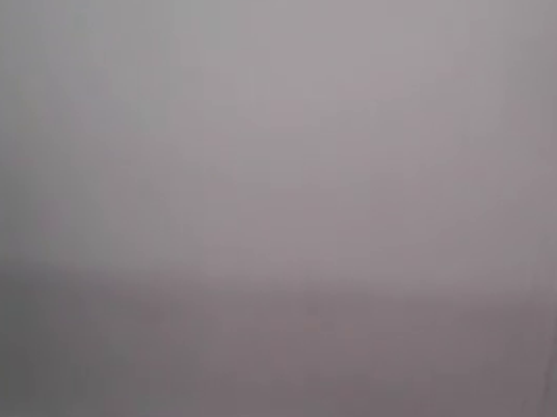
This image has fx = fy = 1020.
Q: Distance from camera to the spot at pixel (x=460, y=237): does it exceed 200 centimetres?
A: Nope
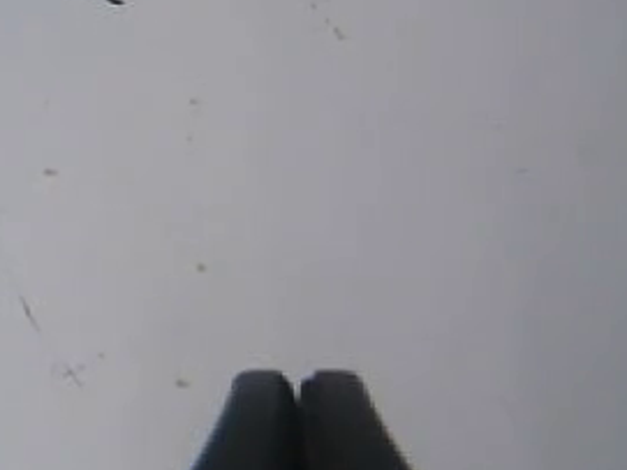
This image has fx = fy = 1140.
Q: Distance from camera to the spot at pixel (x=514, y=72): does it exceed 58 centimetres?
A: Nope
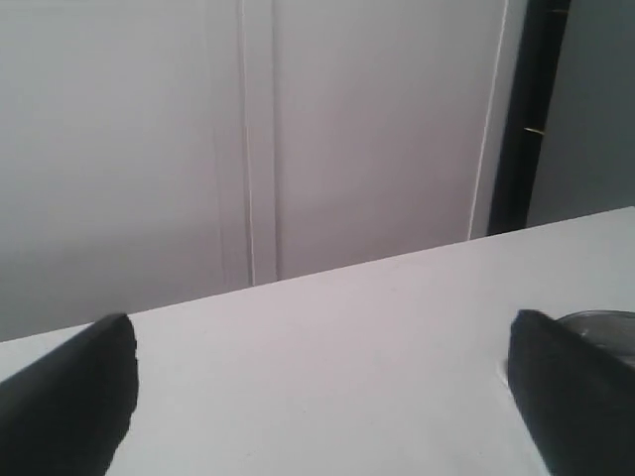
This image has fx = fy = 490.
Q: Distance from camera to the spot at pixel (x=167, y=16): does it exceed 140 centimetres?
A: Nope
